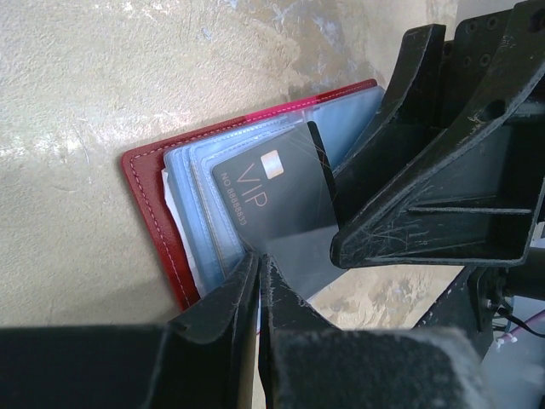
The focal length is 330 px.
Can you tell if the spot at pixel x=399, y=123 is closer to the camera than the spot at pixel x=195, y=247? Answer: no
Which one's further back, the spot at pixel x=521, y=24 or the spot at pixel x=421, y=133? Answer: the spot at pixel x=421, y=133
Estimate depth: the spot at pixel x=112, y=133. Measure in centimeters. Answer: 12.1 centimetres
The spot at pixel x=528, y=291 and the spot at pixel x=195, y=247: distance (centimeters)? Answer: 42.1 centimetres
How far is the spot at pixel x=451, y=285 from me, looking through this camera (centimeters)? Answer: 33.8 centimetres
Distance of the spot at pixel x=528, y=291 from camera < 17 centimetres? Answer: no
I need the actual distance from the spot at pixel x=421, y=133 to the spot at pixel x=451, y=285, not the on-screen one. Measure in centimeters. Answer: 22.9 centimetres
